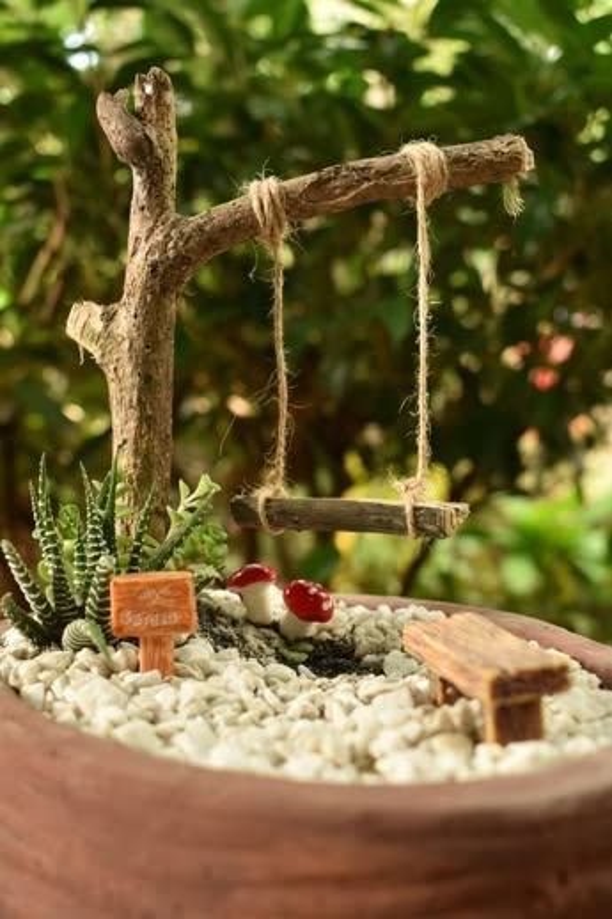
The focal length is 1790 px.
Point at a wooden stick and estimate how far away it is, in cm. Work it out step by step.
Pixel: (199, 242)
Opposite edges: (93, 355), (515, 135)
Size in pixels = √((515 − 93)² + (355 − 135)²) = 476 px
Real size ≈ 17.7 cm
Depth = focal length × real size / size in pixels = 1790 × 17.7 / 476 = 66.6 cm
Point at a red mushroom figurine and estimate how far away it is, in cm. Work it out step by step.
Pixel: (256, 591)
Opposite edges: (247, 565), (266, 625)
Size in pixels = √((266 − 247)² + (625 − 565)²) = 63 px
Real size ≈ 2.4 cm
Depth = focal length × real size / size in pixels = 1790 × 2.4 / 63 = 68.2 cm
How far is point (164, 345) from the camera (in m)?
0.67
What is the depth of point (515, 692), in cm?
54.7
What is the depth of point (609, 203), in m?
0.90
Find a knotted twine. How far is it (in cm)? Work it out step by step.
Pixel: (426, 194)
Opposite edges: (415, 534), (426, 141)
Size in pixels = √((426 − 415)² + (534 − 141)²) = 393 px
Real size ≈ 13.8 cm
Depth = focal length × real size / size in pixels = 1790 × 13.8 / 393 = 62.9 cm
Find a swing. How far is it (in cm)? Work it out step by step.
Pixel: (408, 490)
Opposite edges: (345, 529), (405, 146)
Size in pixels = √((405 − 345)² + (529 − 146)²) = 388 px
Real size ≈ 13.9 cm
Depth = focal length × real size / size in pixels = 1790 × 13.9 / 388 = 64.1 cm
